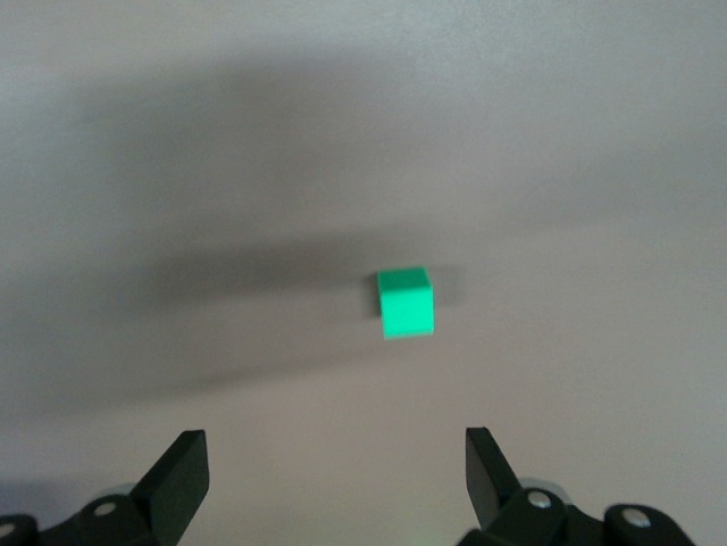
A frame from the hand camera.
To grasp the green cube, what opening width is needed, in metres? Leave out the unit. Answer: 0.036
camera to the green cube distance pls
Measure in metres. Leave out the unit. Answer: 0.303
